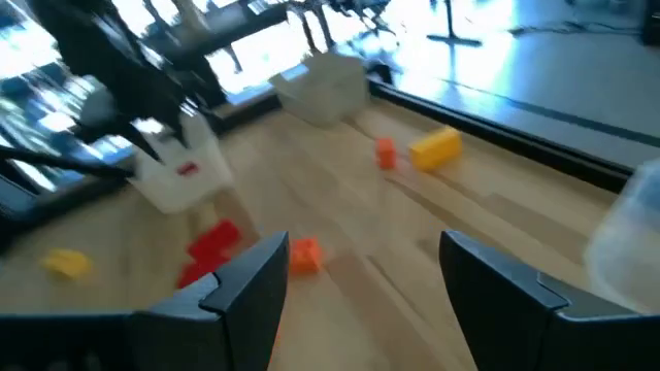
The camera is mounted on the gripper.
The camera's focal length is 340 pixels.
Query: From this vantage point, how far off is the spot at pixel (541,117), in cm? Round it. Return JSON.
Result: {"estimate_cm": 188}
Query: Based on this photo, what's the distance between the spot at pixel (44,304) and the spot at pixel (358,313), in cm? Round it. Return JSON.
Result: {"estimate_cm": 44}
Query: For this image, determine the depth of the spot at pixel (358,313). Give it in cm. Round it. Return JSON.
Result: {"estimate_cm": 30}
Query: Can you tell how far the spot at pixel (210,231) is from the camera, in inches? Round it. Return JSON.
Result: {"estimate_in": 17}
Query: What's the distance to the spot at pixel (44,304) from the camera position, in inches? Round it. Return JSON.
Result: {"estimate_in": 18}
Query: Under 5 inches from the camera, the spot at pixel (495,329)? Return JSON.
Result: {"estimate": true}
